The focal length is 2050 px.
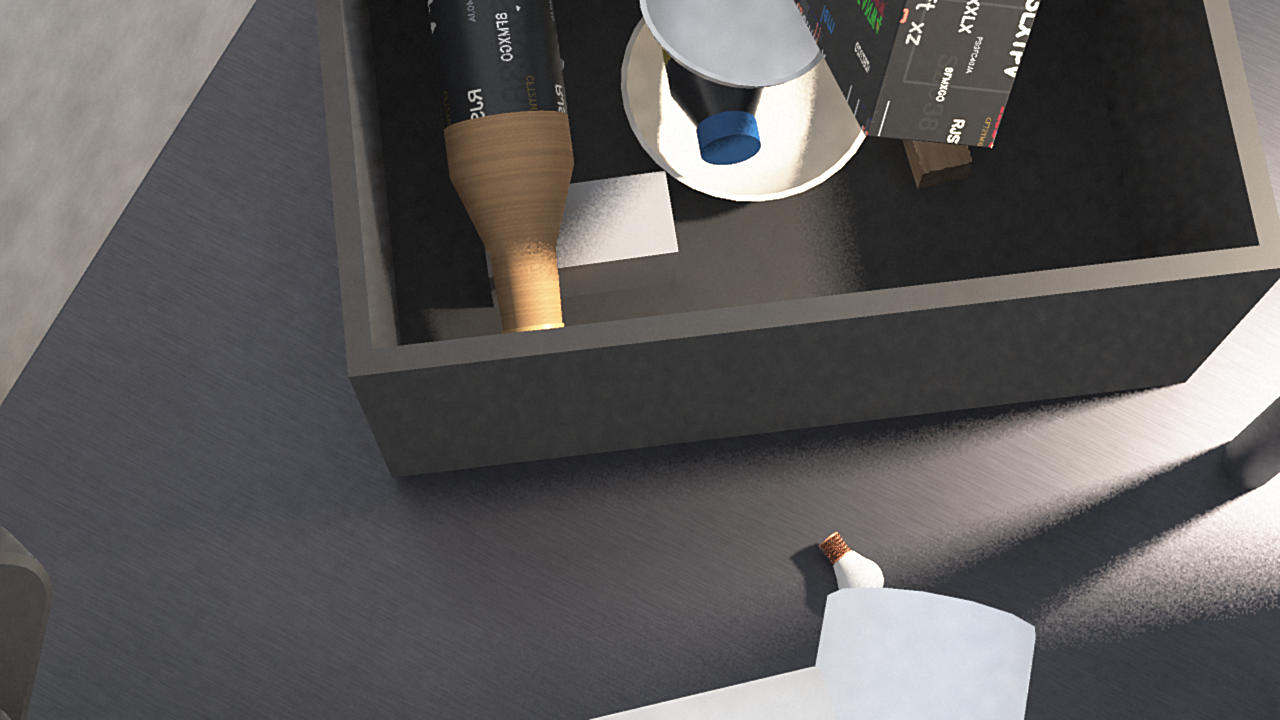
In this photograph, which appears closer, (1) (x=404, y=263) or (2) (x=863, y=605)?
(2) (x=863, y=605)

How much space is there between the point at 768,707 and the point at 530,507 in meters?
0.427

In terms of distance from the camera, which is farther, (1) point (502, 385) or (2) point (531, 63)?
(2) point (531, 63)

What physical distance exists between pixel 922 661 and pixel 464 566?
0.454m

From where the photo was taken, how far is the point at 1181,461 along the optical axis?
102.0cm

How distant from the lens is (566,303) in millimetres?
1039

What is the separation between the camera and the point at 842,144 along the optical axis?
3.422ft

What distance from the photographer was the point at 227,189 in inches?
41.71

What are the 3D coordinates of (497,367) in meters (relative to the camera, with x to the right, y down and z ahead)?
(-0.060, 0.003, 0.866)

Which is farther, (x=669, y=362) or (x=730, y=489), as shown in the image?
(x=730, y=489)

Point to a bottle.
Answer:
[507,142]

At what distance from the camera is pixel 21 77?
144.5 cm

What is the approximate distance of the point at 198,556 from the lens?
3.286 feet

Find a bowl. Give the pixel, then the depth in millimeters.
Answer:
[735,39], 979 millimeters

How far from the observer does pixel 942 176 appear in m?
1.051

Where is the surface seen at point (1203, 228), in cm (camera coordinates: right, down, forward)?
(25.9, -6.0, 94.4)

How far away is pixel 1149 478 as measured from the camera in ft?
3.339

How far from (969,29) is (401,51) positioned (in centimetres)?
36.1

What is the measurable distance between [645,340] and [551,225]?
135 millimetres
